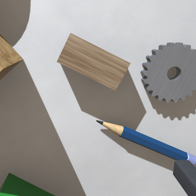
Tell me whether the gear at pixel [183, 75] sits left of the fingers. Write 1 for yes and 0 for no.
0
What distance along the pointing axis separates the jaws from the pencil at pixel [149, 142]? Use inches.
3.2 inches
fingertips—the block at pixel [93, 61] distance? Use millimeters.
84 millimeters
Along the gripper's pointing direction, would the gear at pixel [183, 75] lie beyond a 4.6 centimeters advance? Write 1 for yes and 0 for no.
1
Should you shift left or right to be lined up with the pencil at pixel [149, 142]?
right
